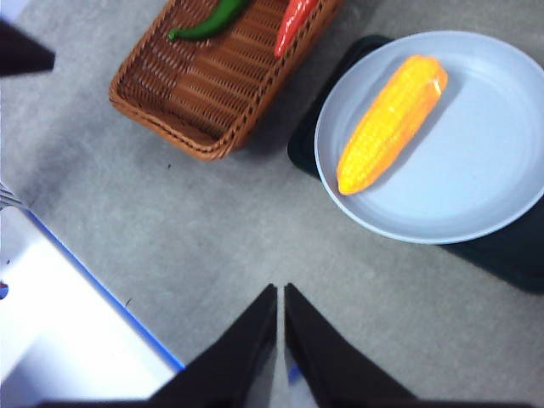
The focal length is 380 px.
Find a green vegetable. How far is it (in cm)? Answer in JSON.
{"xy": [219, 25], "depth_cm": 45.0}
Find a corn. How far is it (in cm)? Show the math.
Location: (397, 114)
Edge pixels: (340, 191), (436, 59)
Size in the image = √((436 − 340)² + (191 − 59)²) = 163 px
True size ≈ 13.6 cm
Distance = focal length × true size ÷ size in the image = 380 × 13.6 ÷ 163 = 31.7 cm
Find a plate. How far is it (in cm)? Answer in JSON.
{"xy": [467, 176], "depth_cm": 32.8}
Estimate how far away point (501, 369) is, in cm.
28.4
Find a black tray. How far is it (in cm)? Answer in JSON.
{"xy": [508, 252], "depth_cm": 30.4}
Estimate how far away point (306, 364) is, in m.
0.077
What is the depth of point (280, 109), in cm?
42.4
